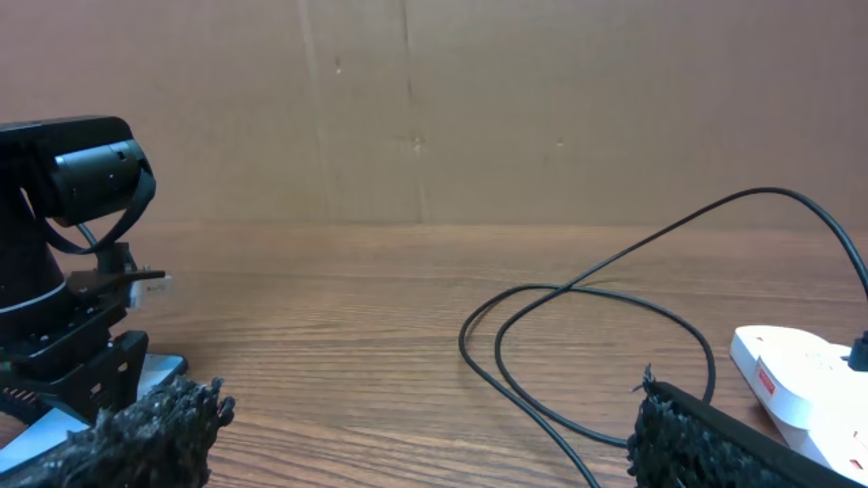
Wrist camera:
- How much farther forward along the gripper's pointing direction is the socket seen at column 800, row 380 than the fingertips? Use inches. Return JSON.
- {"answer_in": 5.3}
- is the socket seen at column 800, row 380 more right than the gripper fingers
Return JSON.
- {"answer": true}
